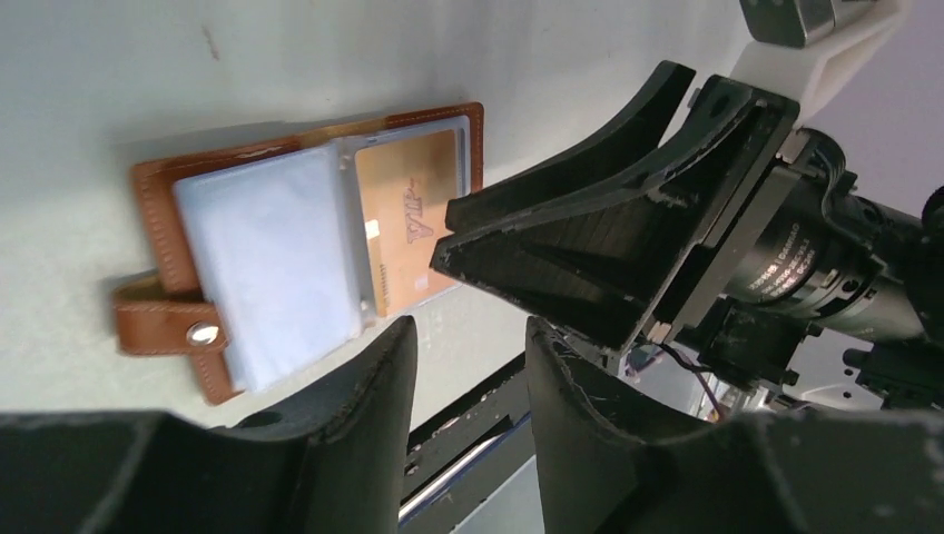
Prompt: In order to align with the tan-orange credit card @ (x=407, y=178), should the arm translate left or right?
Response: Left

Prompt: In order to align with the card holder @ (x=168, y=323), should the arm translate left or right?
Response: Left

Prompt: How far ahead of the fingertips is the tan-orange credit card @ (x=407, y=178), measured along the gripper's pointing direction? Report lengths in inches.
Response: 3.7in

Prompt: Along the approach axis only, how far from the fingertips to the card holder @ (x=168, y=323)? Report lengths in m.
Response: 0.013m

